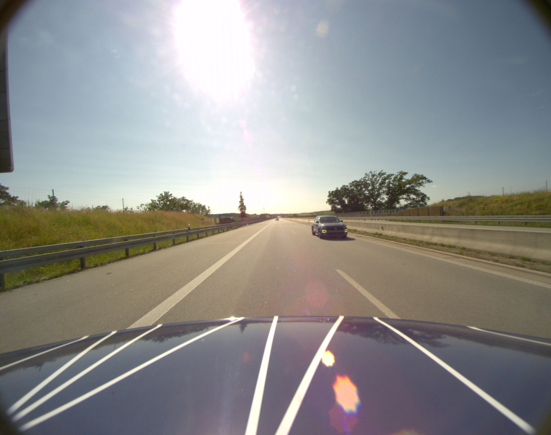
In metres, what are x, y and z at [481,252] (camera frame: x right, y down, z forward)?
(7.00, 1.10, 6.60)

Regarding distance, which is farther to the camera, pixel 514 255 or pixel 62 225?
pixel 62 225

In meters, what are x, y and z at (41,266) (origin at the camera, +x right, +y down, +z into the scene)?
(-6.61, 1.32, 5.43)

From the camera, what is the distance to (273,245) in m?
11.4

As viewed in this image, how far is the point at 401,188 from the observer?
2314 inches

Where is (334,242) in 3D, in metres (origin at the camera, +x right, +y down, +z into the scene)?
(3.49, 1.34, 11.59)

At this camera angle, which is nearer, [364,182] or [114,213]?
[114,213]

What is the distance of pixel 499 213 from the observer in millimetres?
21294

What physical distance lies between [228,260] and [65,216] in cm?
1118

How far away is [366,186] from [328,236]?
63.4 metres

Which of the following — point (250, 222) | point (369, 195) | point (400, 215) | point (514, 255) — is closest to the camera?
point (514, 255)

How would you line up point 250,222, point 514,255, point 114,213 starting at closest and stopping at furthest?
1. point 514,255
2. point 114,213
3. point 250,222

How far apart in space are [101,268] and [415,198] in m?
71.8

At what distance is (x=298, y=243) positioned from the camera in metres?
11.4

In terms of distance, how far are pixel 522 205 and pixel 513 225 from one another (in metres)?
6.23

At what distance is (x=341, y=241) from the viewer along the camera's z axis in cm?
1180

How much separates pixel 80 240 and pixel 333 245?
42.5 ft

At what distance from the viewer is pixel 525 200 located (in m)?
20.4

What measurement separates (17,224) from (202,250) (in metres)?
7.82

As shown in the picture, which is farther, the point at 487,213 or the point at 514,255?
the point at 487,213

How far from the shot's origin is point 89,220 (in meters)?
12.3

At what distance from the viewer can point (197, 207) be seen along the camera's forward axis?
223 feet

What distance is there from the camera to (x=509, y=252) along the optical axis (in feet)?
19.3
